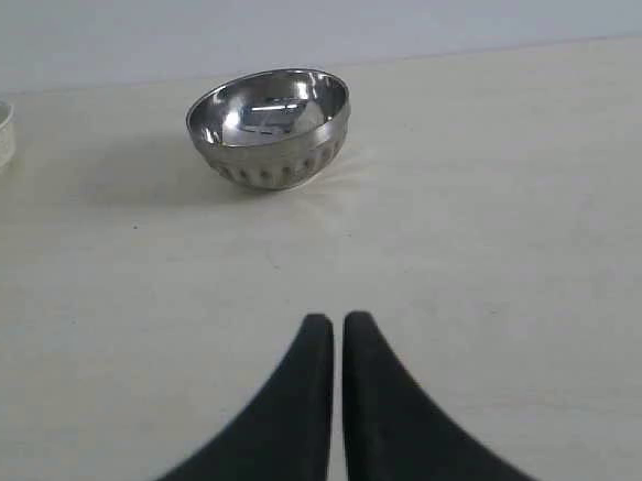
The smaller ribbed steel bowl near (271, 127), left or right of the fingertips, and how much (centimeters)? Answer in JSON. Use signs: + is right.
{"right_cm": -5.7}

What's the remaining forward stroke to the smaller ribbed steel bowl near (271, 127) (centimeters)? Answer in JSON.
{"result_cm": 37.4}

